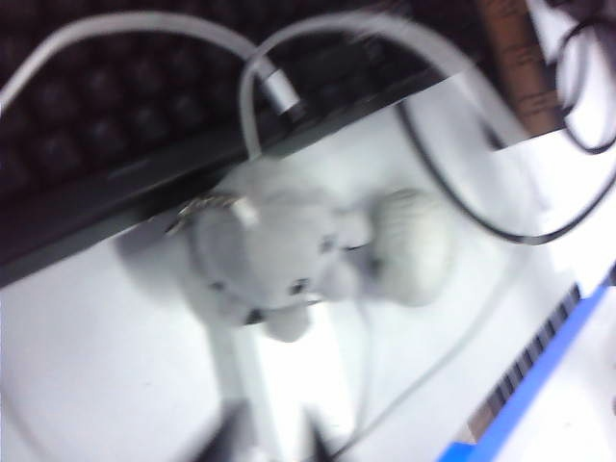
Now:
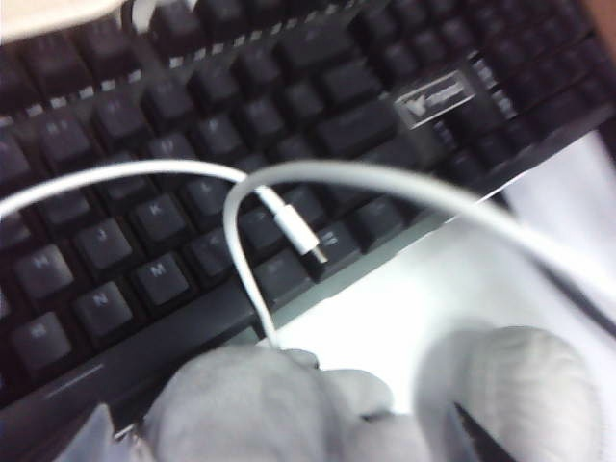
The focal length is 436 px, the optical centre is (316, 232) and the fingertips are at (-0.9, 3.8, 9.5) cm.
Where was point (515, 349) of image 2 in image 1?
[406, 198]
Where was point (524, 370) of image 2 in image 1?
[411, 208]
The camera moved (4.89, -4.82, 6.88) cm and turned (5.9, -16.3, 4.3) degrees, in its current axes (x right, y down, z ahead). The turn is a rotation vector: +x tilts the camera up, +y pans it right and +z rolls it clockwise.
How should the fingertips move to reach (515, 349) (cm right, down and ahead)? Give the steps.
In image 1: (406, 198)
Lens distortion: small
With the camera's turn undone = (406, 198) rotated by (-5.9, 16.3, -4.3) degrees = (545, 230)
Disparity in y = 230 − 349 = -119 px
Pixels from centre = 230 − 232 = -2 px
Depth = (focal length × move down − pixels from centre × move ahead) ÷ disparity = (436 × (-4.82) − (-2) × 6.88) ÷ (-119) = (-2101.52 − (-13.76)) ÷ (-119) = -2087.76 ÷ (-119) = 17.5 cm
Right of the camera = (x − centre x) × depth ÷ focal length = (515 − 316) × 17.5 ÷ 436 = 8.0 cm
Down from the camera = (y − centre y) × depth ÷ focal length = (349 − 232) × 17.5 ÷ 436 = 4.7 cm
From the fingertips = (right, down, depth) − fingertips = (8.0, 4.7, 17.5) − (-0.9, 3.8, 9.5) = (8.9, 0.9, 8.0) cm
If I closed now, would that point be between the fingertips? no
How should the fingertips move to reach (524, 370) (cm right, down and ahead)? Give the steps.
In image 1: (411, 208)
Lens distortion: small
With the camera's turn undone = (411, 208) rotated by (-5.9, 16.3, -4.3) degrees = (553, 240)
Disparity in y = 240 − 370 = -130 px
Pixels from centre = 240 − 232 = 8 px
Depth = (focal length × move down − pixels from centre × move ahead) ÷ disparity = (436 × (-4.82) − 8 × 6.88) ÷ (-130) = (-2101.52 − 55.04) ÷ (-130) = -2156.56 ÷ (-130) = 16.6 cm
Right of the camera = (x − centre x) × depth ÷ focal length = (524 − 316) × 16.6 ÷ 436 = 7.9 cm
Down from the camera = (y − centre y) × depth ÷ focal length = (370 − 232) × 16.6 ÷ 436 = 5.3 cm
From the fingertips = (right, down, depth) − fingertips = (7.9, 5.3, 16.6) − (-0.9, 3.8, 9.5) = (8.8, 1.5, 7.1) cm
If I closed now, would that point be between the fingertips? no
